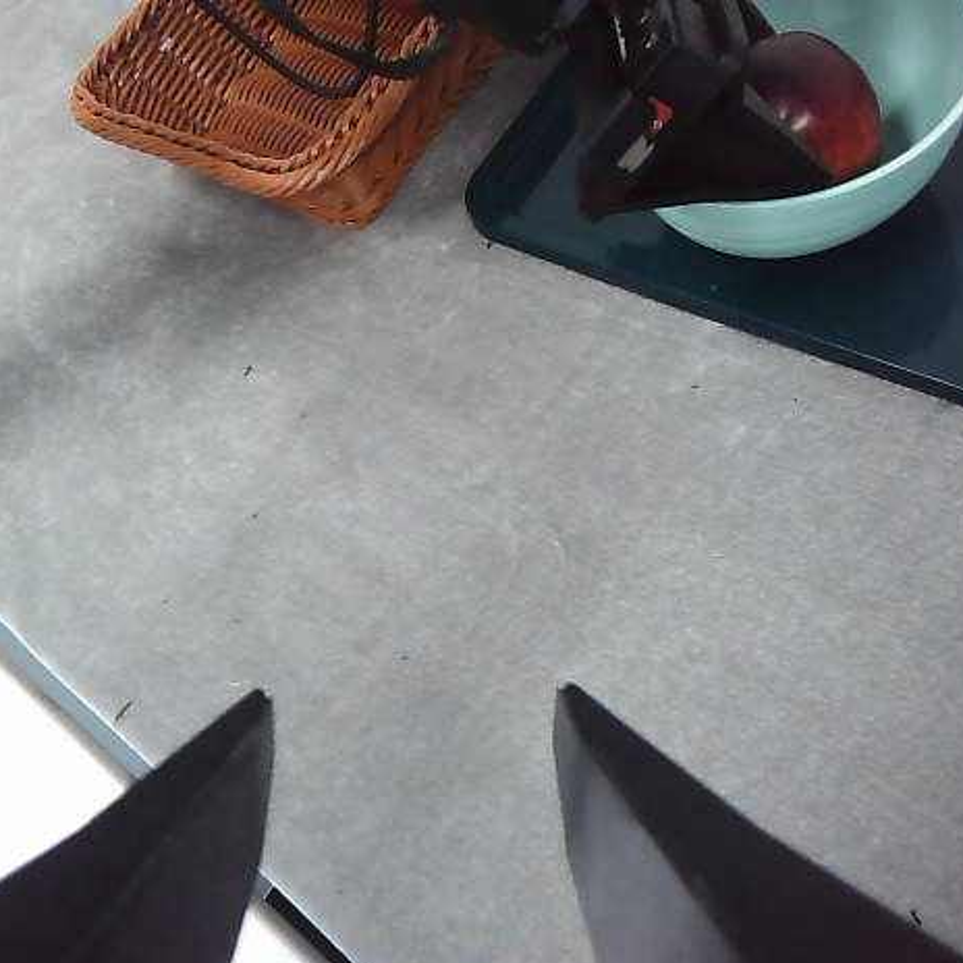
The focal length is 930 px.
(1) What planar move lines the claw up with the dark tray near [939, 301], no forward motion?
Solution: 17.8 cm to the right, 1.8 cm up
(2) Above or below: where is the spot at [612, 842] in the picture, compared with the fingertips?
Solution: below
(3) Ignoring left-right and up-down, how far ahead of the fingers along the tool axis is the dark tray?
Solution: 21.4 cm
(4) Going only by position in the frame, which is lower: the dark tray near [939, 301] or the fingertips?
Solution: the fingertips
